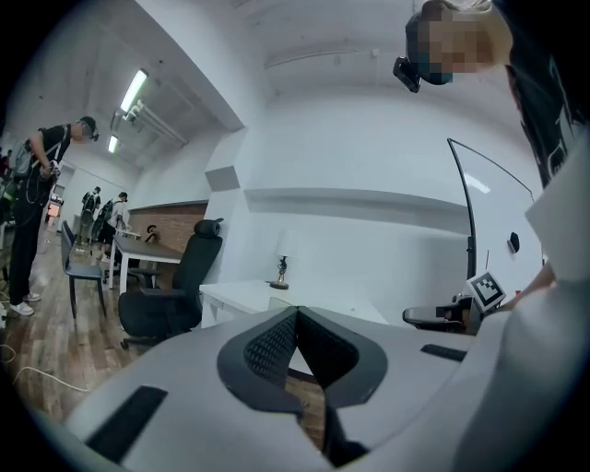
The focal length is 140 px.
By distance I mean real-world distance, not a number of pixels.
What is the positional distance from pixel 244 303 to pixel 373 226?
0.94 m

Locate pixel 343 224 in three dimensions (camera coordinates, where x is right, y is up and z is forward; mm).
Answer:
(359, 88, 996)

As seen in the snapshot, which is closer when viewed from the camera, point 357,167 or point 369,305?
point 369,305

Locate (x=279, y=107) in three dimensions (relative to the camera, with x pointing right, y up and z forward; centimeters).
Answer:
(-18.5, 159.0, 134.3)

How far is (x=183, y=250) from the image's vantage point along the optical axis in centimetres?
155.2

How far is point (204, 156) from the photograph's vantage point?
165.2 cm

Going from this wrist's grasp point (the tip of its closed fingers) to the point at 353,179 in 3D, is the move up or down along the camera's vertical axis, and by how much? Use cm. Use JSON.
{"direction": "up", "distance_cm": 44.8}

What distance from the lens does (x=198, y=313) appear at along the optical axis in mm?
767

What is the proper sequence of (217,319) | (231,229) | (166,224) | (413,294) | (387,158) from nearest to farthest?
1. (217,319)
2. (413,294)
3. (387,158)
4. (231,229)
5. (166,224)

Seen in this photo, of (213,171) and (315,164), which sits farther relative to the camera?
(213,171)

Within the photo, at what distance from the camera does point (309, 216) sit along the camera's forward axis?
3.583 ft

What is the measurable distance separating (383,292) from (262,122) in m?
1.99

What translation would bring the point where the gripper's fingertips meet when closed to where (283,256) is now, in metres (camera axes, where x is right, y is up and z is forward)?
(-0.085, -0.085, 0.820)

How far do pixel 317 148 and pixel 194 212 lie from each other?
170.1 cm

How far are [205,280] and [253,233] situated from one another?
0.59 m

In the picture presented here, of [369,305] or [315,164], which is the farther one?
[315,164]

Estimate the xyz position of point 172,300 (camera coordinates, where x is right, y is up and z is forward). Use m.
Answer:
(-0.671, -0.351, 0.580)

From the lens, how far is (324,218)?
1.05 m

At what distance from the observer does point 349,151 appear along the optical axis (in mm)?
932

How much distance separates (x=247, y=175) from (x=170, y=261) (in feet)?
3.80

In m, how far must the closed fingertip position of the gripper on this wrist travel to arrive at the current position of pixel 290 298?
0.63

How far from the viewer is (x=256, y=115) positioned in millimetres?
1228

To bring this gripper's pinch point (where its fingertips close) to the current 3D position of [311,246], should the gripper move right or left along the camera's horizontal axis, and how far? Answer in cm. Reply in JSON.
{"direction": "right", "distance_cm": 11.4}

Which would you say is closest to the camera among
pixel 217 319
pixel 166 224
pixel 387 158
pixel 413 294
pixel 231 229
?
pixel 217 319

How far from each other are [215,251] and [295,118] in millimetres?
1486

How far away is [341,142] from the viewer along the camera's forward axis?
0.97m

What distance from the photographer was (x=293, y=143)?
111.5 cm
